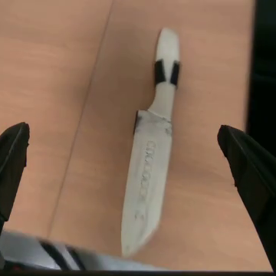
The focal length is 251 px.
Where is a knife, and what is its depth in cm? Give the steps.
Location: (153, 153)
Edges: (135, 252), (169, 29)
Apparent size = √((169 − 135)² + (252 − 29)²) = 226 px
True size ≈ 28.0 cm
Distance from the camera = focal length × true size ÷ apparent size = 251 × 28.0 ÷ 226 = 31.1 cm
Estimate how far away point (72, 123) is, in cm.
31.2
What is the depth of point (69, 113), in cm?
31.6
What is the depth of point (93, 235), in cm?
27.6
